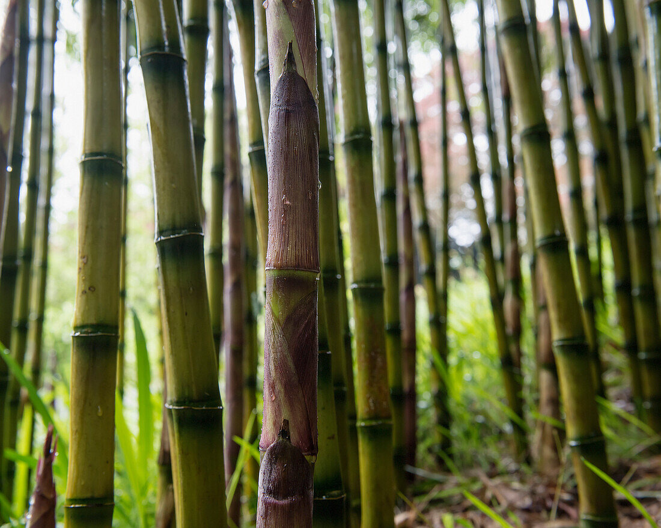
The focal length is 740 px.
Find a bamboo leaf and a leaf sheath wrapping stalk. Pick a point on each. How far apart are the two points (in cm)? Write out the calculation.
Bamboo leaf: pixel (143, 394), depth ~ 93.2 cm
Leaf sheath wrapping stalk: pixel (292, 265), depth ~ 62.8 cm
Offset across the image ~ 26.2 cm
Depth offset = 93.2 - 62.8 = 30.4 cm
Distance = sqrt(offset across the image**2 + depth offset**2) = sqrt(26.2**2 + 30.4**2) = 40.1 cm
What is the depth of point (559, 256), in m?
0.897
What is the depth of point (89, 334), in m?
0.773
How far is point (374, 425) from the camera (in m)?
0.850
